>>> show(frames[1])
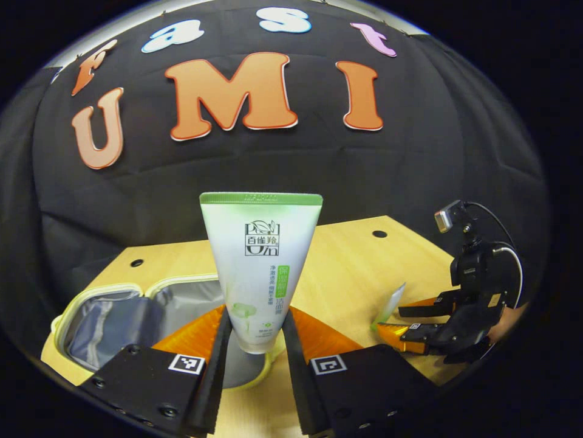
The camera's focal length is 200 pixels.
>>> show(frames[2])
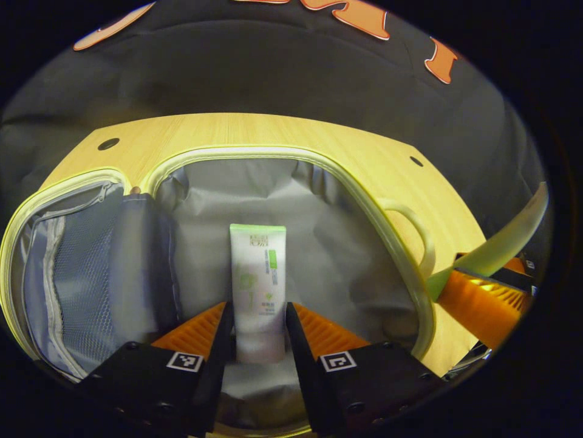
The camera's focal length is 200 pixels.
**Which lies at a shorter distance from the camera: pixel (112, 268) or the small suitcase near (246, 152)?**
pixel (112, 268)

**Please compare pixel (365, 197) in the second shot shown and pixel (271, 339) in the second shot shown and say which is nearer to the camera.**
pixel (271, 339) in the second shot shown

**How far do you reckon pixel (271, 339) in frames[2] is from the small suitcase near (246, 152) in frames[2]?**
209 millimetres

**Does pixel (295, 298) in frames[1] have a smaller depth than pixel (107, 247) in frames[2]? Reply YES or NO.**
NO

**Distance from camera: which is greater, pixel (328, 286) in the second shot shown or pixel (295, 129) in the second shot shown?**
pixel (295, 129) in the second shot shown

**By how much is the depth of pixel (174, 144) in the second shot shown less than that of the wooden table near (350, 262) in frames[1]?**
197 millimetres

